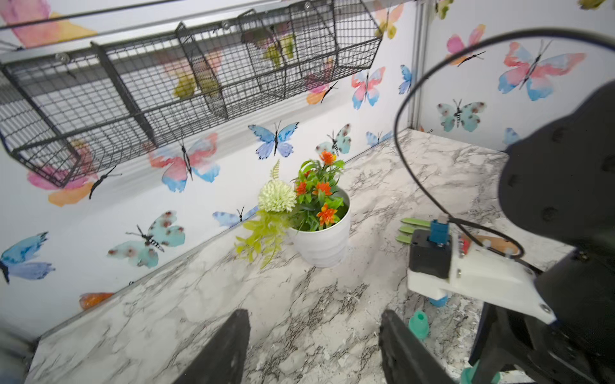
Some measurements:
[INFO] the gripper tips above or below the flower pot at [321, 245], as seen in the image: below
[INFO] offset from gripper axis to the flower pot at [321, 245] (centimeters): right by 2; down by 15
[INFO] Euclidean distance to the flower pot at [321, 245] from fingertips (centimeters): 27
